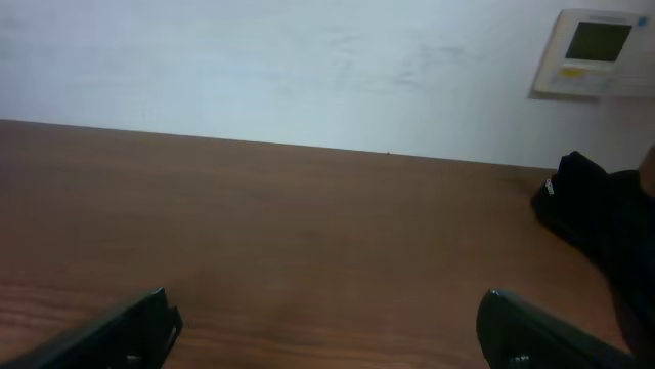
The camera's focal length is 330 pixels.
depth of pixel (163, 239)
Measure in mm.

371 mm

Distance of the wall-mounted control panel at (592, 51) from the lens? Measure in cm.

52.2 cm

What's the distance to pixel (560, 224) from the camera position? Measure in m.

0.446 m

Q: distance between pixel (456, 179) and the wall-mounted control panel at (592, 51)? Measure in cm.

28.8 cm

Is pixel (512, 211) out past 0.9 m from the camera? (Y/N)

N

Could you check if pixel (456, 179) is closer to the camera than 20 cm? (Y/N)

N

